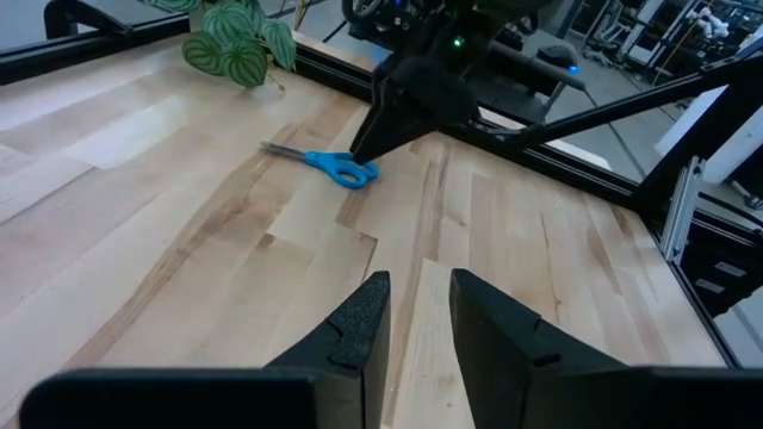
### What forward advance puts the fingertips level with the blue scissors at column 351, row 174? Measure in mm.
300

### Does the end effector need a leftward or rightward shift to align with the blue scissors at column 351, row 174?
left

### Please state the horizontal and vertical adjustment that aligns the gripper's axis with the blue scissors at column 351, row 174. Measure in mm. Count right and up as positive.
-47, -40

